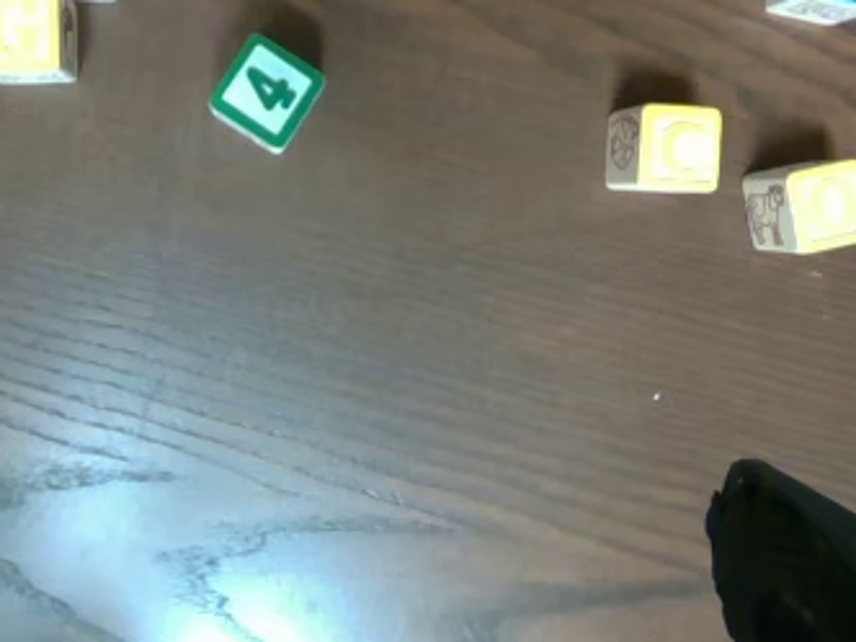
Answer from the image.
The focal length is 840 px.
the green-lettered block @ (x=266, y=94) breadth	2.9 cm
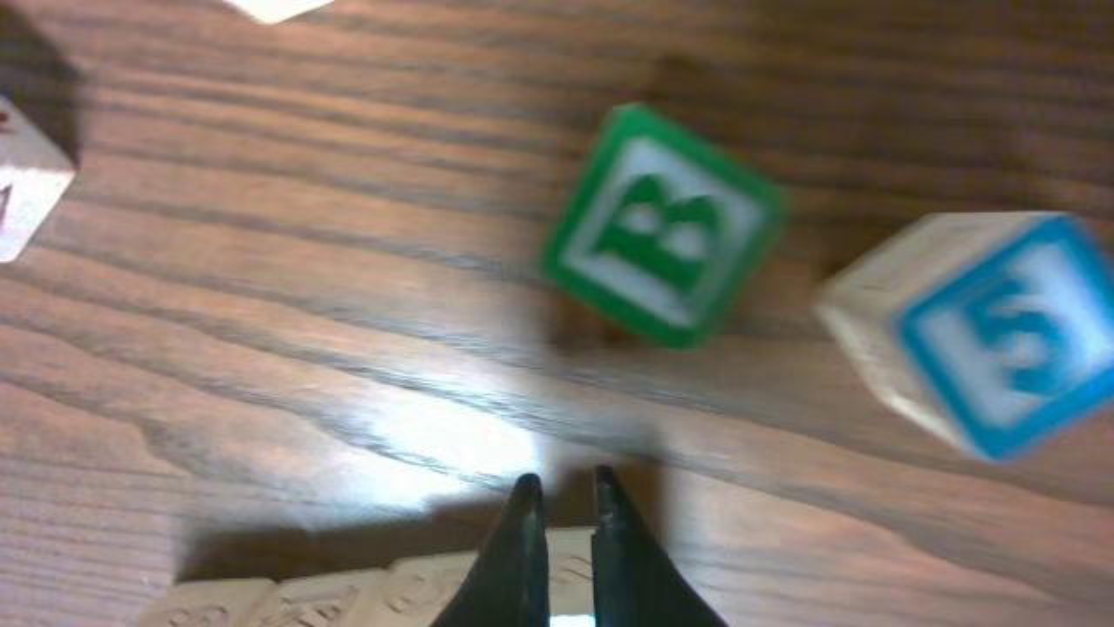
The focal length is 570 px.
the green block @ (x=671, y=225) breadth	3.0 cm
